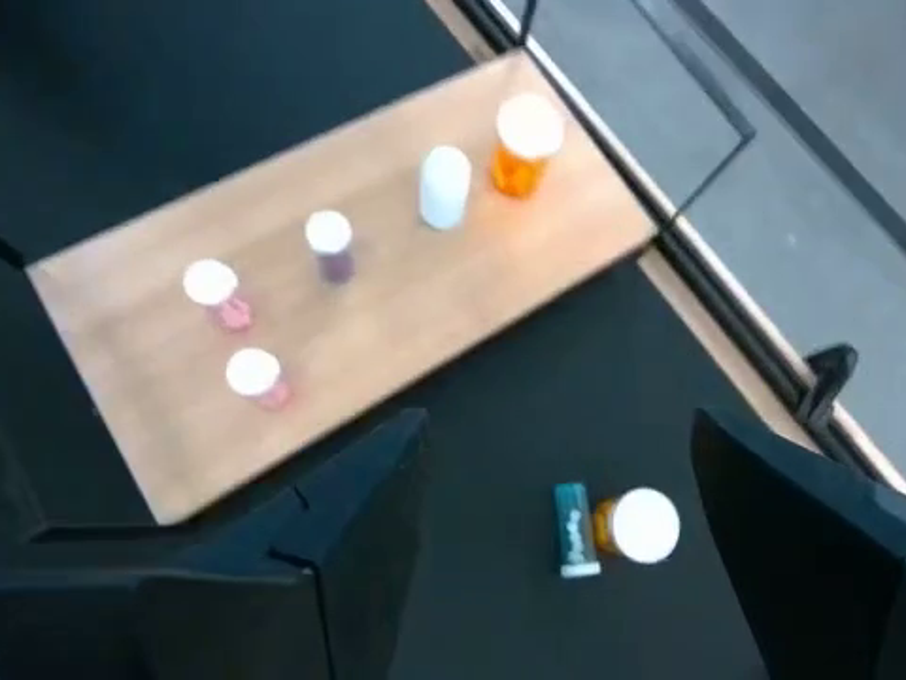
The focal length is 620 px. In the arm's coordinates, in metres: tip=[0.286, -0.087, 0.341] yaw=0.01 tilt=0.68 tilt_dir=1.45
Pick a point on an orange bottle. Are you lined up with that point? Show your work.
Orange bottle: at (521, 146)
Where the gripper would land if lowered straight down: (479, 514)
Error right in the image ≈ 0.017 m
Error up in the image ≈ 0.232 m
Image right, in the arm's axes = (cos(yaw), sin(yaw)) = (cos(0.01), sin(0.01)) = (1.000, 0.010)
Image up, in the arm's axes = (-sin(yaw), cos(yaw)) = (-0.010, 1.000)
Move = error right * image right + error up * image up = 0.017 * (1.000, 0.010) + 0.232 * (-0.010, 1.000) = (0.015, 0.232) m
Goal = tip + move = (0.286, -0.087) + (0.015, 0.232) = (0.301, 0.145) m
Length of the move = sqrt(0.015^2 + 0.232^2) = 0.232 m
Lined up (within 0.02 m)? 0.232 >= 0.02, so no
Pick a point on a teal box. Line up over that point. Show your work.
Teal box: at (574, 526)
Where the gripper would land if lowered straight down: (479, 514)
Error right in the image ≈ 0.067 m
Error up in the image ≈ -0.008 m
Image right, in the arm's axes = (cos(yaw), sin(yaw)) = (cos(0.01), sin(0.01)) = (1.000, 0.010)
Image up, in the arm's axes = (-sin(yaw), cos(yaw)) = (-0.010, 1.000)
Move = error right * image right + error up * image up = 0.067 * (1.000, 0.010) + (-0.008) * (-0.010, 1.000) = (0.067, -0.007) m
Goal = tip + move = (0.286, -0.087) + (0.067, -0.007) = (0.353, -0.094) m
Length of the move = sqrt(0.067^2 + (-0.007)^2) = 0.067 m
Already lined up (within 0.02 m)? 0.067 >= 0.02, so no
